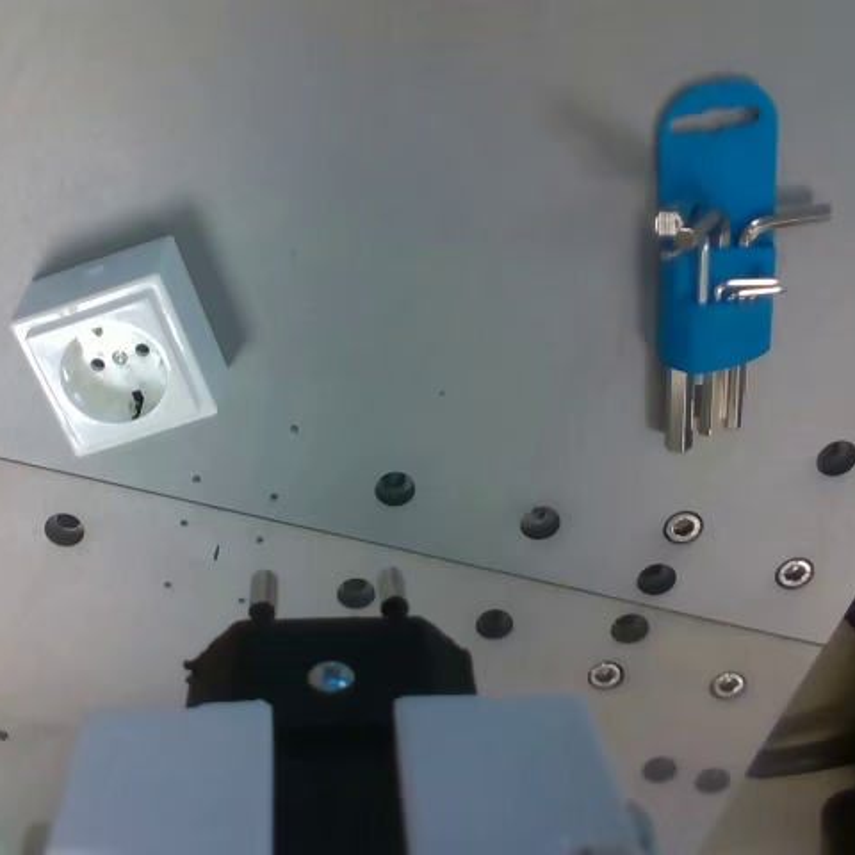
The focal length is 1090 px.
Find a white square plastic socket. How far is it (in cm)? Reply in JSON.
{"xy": [114, 333], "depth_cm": 41.6}
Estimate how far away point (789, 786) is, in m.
1.539
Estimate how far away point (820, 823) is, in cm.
157.3
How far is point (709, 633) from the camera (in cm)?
52.7
